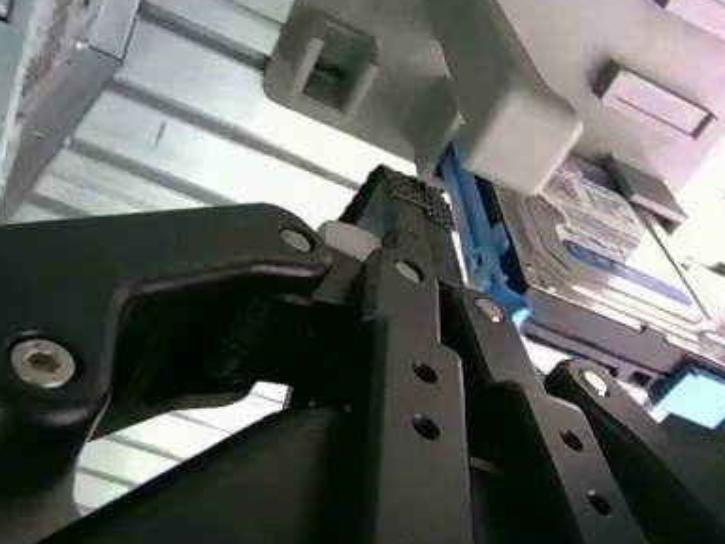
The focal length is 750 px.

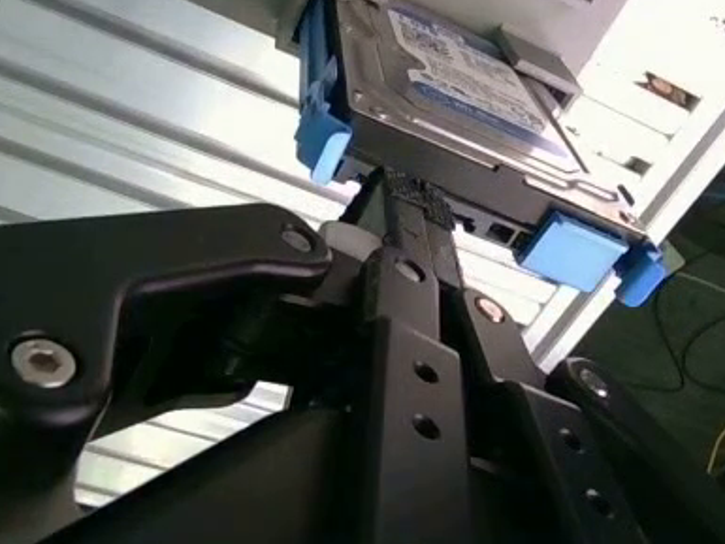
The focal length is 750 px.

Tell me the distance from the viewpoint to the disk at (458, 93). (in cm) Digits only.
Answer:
24.7
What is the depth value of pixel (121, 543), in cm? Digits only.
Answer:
6.2
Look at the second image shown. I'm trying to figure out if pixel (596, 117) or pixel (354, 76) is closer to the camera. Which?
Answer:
pixel (354, 76)
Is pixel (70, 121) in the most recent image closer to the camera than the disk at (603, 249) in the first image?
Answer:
no
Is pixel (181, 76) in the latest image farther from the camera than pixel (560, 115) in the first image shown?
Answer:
yes
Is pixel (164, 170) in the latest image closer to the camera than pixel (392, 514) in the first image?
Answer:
no
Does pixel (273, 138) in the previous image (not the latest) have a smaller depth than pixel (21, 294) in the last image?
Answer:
no
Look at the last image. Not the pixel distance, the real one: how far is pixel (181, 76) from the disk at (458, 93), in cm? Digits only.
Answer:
15.8
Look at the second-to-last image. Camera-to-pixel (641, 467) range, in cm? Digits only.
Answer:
10.5
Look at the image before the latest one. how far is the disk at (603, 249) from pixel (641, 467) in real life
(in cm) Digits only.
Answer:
19.2
